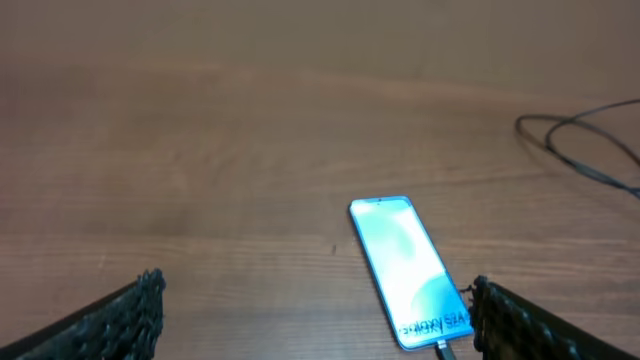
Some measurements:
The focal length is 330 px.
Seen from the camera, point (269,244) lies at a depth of 12.6 inches.
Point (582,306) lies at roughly 12.7 inches from the camera.
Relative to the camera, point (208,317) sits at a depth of 10.3 inches.
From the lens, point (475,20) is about 22.4 inches away.
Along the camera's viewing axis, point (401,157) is 17.7 inches out.
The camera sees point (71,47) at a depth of 20.7 inches.
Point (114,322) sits 3.0 inches from the camera.
